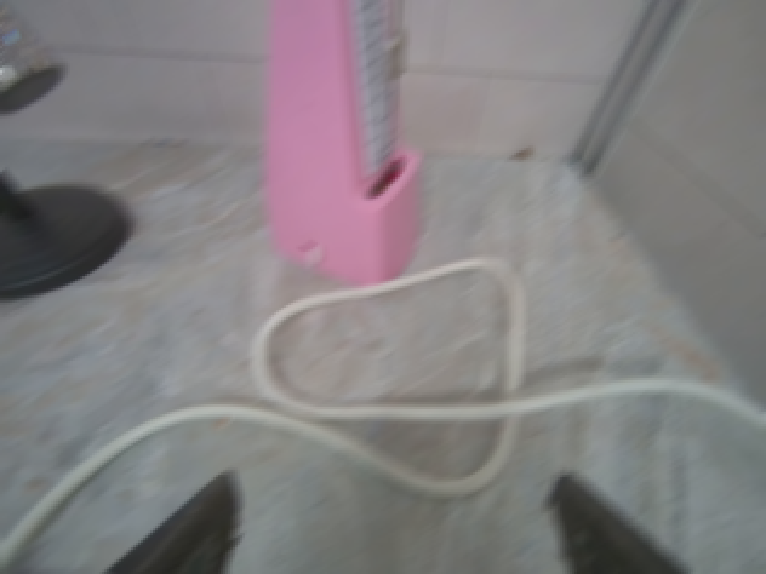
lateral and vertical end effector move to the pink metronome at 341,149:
left 33 mm / up 79 mm
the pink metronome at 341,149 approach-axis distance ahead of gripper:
147 mm
